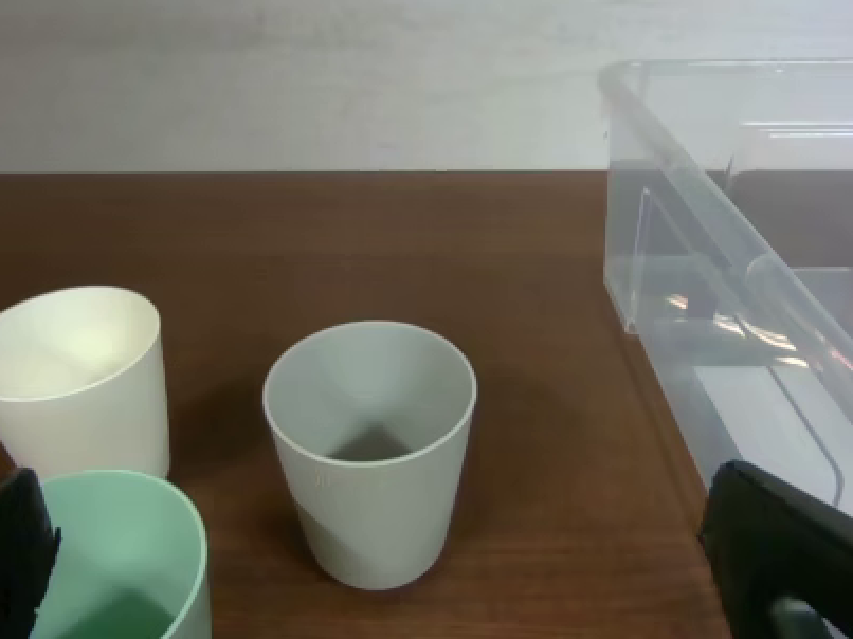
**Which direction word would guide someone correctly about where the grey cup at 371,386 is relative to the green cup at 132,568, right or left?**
Right.

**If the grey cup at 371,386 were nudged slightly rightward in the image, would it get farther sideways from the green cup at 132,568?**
Yes.

